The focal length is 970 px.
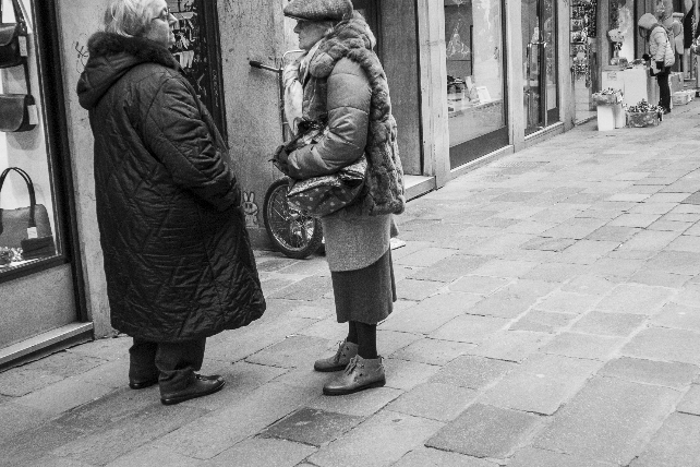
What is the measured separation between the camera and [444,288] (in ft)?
19.8

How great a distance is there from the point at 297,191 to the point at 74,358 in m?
1.89

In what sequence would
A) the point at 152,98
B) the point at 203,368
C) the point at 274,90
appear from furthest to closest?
the point at 274,90 > the point at 203,368 > the point at 152,98

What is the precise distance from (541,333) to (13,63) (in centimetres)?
319

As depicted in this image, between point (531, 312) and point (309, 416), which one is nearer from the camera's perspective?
point (309, 416)

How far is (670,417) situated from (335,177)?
1.66 meters

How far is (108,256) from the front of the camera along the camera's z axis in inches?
170

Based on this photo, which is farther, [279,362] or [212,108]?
[212,108]

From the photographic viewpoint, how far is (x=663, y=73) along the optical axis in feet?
47.3

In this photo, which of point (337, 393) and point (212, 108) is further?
point (212, 108)

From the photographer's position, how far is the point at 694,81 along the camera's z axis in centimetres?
1889

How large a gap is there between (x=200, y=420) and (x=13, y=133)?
2204mm

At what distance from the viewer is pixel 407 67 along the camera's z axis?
9.48 meters

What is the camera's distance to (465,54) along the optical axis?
10923 mm

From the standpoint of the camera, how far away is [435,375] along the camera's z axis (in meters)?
4.52

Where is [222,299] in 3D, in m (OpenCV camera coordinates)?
(-0.56, 0.29, 4.24)

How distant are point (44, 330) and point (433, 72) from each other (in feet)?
17.6

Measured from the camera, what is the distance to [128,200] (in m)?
4.12

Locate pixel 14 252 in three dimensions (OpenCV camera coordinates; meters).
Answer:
(-1.86, 0.11, 5.38)

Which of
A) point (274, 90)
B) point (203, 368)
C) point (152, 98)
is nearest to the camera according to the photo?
point (152, 98)

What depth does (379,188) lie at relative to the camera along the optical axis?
4128mm

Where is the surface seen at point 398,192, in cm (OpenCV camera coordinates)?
(21, -18, 421)

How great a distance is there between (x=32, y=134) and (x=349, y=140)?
229cm
